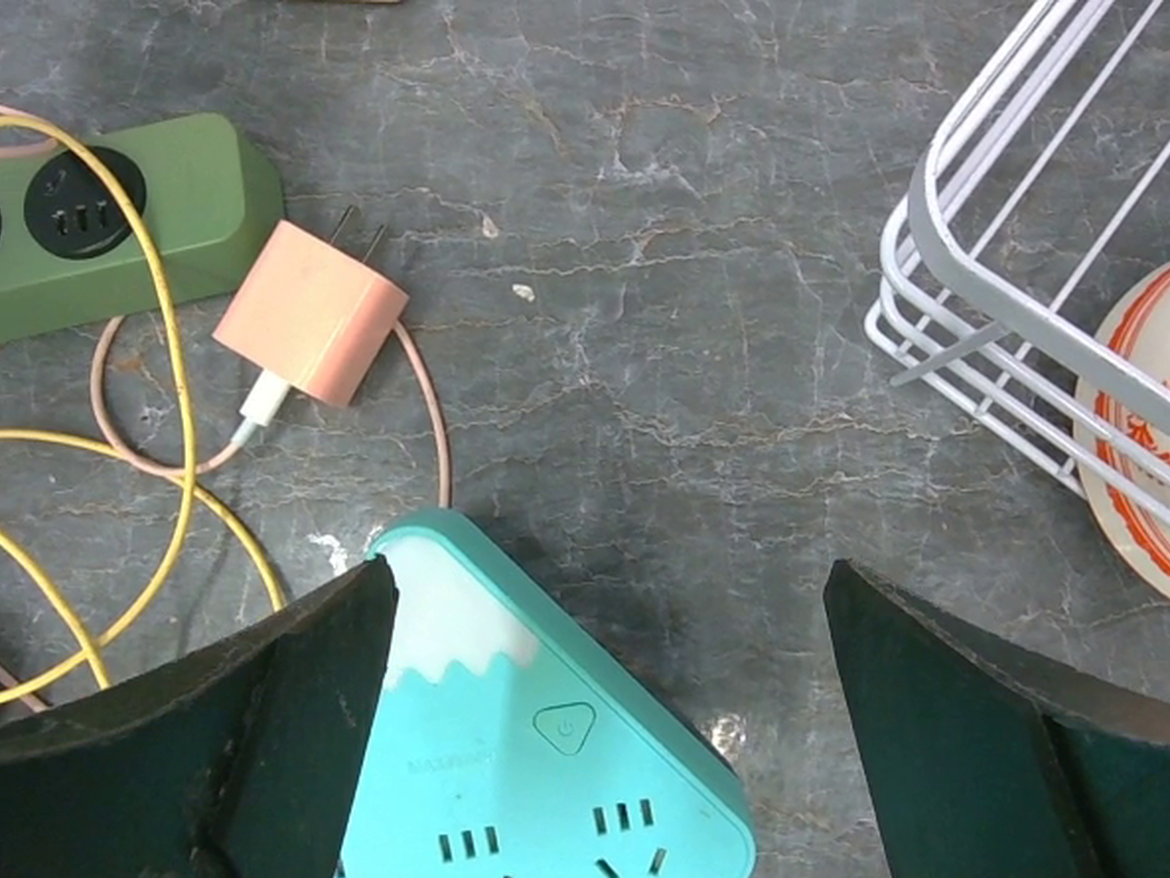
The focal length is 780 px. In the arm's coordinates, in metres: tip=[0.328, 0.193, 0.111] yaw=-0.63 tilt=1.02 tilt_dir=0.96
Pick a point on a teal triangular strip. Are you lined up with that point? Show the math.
Teal triangular strip: at (555, 788)
Spot straight below the gripper: (623, 588)
Error right in the picture ≈ -0.018 m
Error up in the picture ≈ -0.052 m
Picture right, in the arm's axes = (cos(yaw), sin(yaw)) = (cos(-0.63), sin(-0.63)) = (0.808, -0.589)
Picture up, in the arm's axes = (-sin(yaw), cos(yaw)) = (0.589, 0.808)
Move = error right × picture right + error up × picture up = -0.018 × (0.808, -0.589) + (-0.052) × (0.589, 0.808) = (-0.045, -0.031) m
New position = tip + move = (0.328, 0.193) + (-0.045, -0.031) = (0.283, 0.162) m
Distance to move = √((-0.045)² + (-0.031)²) = 0.055 m
Lined up (within 0.02 m)? 0.055 ≥ 0.02, so no
